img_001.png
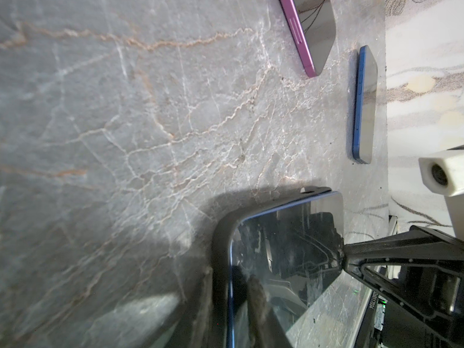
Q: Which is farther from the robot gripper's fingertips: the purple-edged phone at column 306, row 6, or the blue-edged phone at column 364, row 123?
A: blue-edged phone
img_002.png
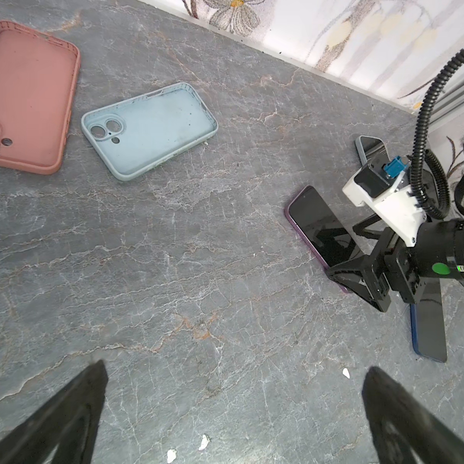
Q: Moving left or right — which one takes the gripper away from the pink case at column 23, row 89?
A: right
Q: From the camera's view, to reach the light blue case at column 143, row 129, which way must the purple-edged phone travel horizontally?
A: left
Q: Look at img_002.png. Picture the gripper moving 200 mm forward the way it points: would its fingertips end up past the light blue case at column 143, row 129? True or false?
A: False.
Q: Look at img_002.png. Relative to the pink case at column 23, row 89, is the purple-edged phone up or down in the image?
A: down
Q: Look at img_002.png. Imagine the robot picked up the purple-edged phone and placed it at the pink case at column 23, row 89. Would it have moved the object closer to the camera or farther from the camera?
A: closer
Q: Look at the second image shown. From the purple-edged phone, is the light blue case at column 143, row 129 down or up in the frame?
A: up
